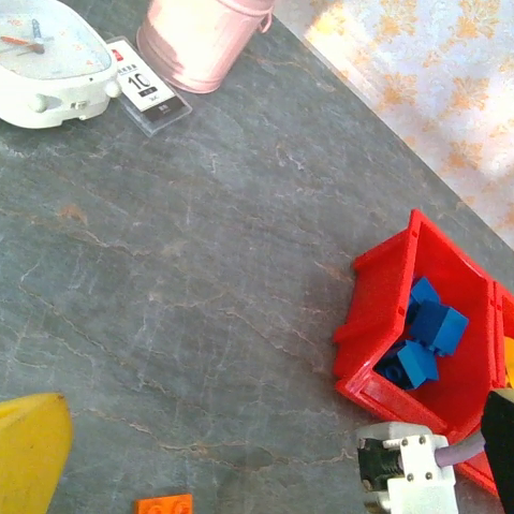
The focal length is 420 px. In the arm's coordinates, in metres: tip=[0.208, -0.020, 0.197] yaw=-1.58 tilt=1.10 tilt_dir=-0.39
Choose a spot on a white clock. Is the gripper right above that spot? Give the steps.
White clock: pixel (29, 57)
Going straight down, the gripper lands at: (74, 465)
Offset right in the picture ≈ -0.090 m
Offset up in the picture ≈ 0.240 m
Picture right, in the arm's axes = (cos(yaw), sin(yaw)) = (cos(-1.58), sin(-1.58)) = (-0.009, -1.000)
Picture up, in the arm's axes = (-sin(yaw), cos(yaw)) = (1.000, -0.009)
Move = offset right × picture right + offset up × picture up = -0.090 × (-0.009, -1.000) + 0.240 × (1.000, -0.009) = (0.241, 0.088) m
New position = tip + move = (0.208, -0.020) + (0.241, 0.088) = (0.449, 0.068) m
Distance to move = √(0.241² + 0.088²) = 0.257 m
Lined up (within 0.02 m)? 0.257 ≥ 0.02, so no
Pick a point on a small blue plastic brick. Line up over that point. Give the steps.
Small blue plastic brick: pixel (439, 326)
Going straight down, the gripper lands at: (74, 465)
Offset right in the picture ≈ 0.273 m
Offset up in the picture ≈ 0.120 m
Picture right, in the arm's axes = (cos(yaw), sin(yaw)) = (cos(-1.58), sin(-1.58)) = (-0.009, -1.000)
Picture up, in the arm's axes = (-sin(yaw), cos(yaw)) = (1.000, -0.009)
Move = offset right × picture right + offset up × picture up = 0.273 × (-0.009, -1.000) + 0.120 × (1.000, -0.009) = (0.118, -0.274) m
New position = tip + move = (0.208, -0.020) + (0.118, -0.274) = (0.326, -0.294) m
Distance to move = √(0.118² + (-0.274)²) = 0.298 m
Lined up already (within 0.02 m)? 0.298 ≥ 0.02, so no
